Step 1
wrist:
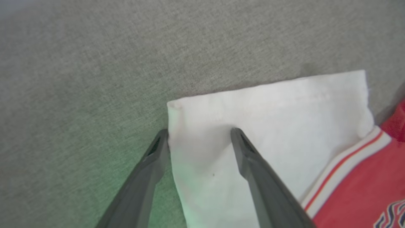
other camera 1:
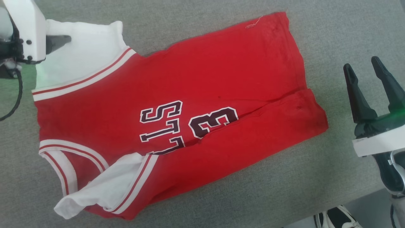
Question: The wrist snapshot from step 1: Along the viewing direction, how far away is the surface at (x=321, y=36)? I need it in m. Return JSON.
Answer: {"result_m": 0.150}

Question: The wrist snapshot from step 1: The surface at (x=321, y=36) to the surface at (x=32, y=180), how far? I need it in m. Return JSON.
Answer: {"result_m": 0.277}

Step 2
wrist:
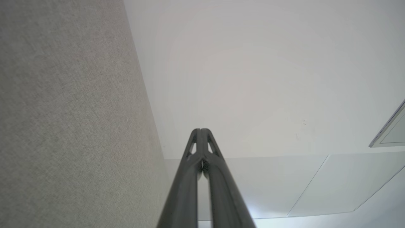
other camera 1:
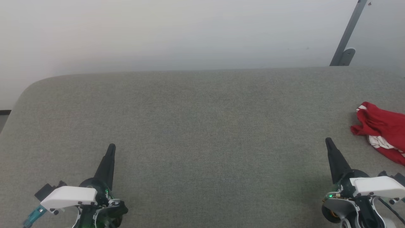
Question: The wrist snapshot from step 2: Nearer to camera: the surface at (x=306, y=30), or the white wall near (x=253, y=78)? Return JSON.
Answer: {"result": "surface at (x=306, y=30)"}

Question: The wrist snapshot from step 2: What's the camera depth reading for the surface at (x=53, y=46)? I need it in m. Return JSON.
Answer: {"result_m": 0.148}

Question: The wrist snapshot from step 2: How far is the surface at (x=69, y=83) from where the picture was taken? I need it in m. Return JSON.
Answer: {"result_m": 0.167}

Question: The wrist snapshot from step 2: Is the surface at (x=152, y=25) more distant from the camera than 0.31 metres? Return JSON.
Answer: {"result": true}

